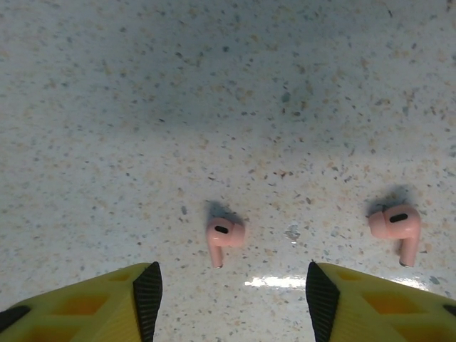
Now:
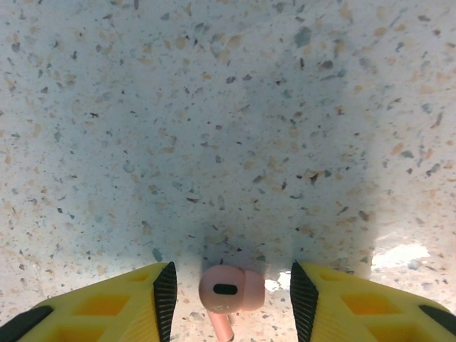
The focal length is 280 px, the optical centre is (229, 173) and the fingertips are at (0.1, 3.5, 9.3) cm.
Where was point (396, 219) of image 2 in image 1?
[326, 205]
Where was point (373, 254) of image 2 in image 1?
[312, 225]
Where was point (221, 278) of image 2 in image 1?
[219, 224]
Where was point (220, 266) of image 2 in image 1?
[221, 219]
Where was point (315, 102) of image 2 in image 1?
[288, 132]
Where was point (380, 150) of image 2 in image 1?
[320, 164]
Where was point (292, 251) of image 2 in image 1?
[266, 217]
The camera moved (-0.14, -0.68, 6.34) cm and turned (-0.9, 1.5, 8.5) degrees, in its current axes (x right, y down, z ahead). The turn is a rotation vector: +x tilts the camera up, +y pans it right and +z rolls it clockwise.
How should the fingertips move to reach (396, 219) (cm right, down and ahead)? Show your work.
Same point in image 1: (326, 205)
Lens distortion: small
Corrected for the turn = (326, 205) rotated by (0.9, -1.5, -8.5) degrees = (321, 186)
Parallax in x = 321 - 396 = -75 px
Pixels from centre = 321 - 229 = 92 px
Depth = (focal length * move right - pixels from centre * move ahead) / parallax = (280 * (-0.14) - 92 * 6.34) / (-75) = (-39.2 - 583.28) / (-75) = -622.48 / (-75) = 8.3 cm
Right of the camera = (x - centre x) * depth / focal length = (396 - 229) * 8.3 / 280 = 5.0 cm
Down from the camera = (y - centre y) * depth / focal length = (219 - 173) * 8.3 / 280 = 1.4 cm
Offset = (right, down, depth) - fingertips = (5.0, 1.4, 8.3) - (0.1, 3.5, 9.3) = (4.9, -2.1, -1.0) cm
Between the fingers? no
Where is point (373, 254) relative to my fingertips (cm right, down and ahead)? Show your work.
Same point in image 1: (312, 225)
Lens distortion: small
Corrected for the turn = (312, 225) rotated by (0.9, -1.5, -8.5) degrees = (310, 208)
Parallax in x = 310 - 373 = -63 px
Pixels from centre = 310 - 229 = 81 px
Depth = (focal length * move right - pixels from centre * move ahead) / parallax = (280 * (-0.14) - 81 * 6.34) / (-63) = (-39.2 - 513.54) / (-63) = -552.74 / (-63) = 8.8 cm
Right of the camera = (x - centre x) * depth / focal length = (373 - 229) * 8.8 / 280 = 4.5 cm
Down from the camera = (y - centre y) * depth / focal length = (254 - 173) * 8.8 / 280 = 2.5 cm
Offset = (right, down, depth) - fingertips = (4.5, 2.5, 8.8) - (0.1, 3.5, 9.3) = (4.4, -1.0, -0.5) cm
Between the fingers? maybe
